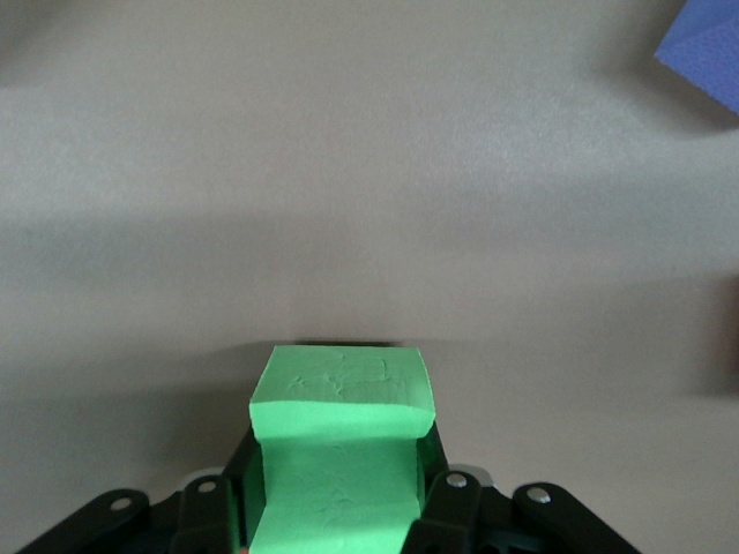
Where along the depth axis is pixel [689, 186], counting from the camera?
20.7 cm.
Given the green block at [340, 444] and pixel [684, 499], return the one closer to the camera.
The green block at [340, 444].
Can you measure the green block at [340, 444] to pixel [665, 79]?
20.6 cm.
I'm trying to tell which is farther from the camera, pixel [337, 423] or pixel [226, 296].
Pixel [226, 296].
Which of pixel [665, 79] and pixel [717, 373] is at the front, depth-wise?
Pixel [665, 79].
Distance from pixel [226, 296] to pixel [684, 499]?
26.2 cm.
please estimate depth for pixel [410, 237]
20.3 cm.
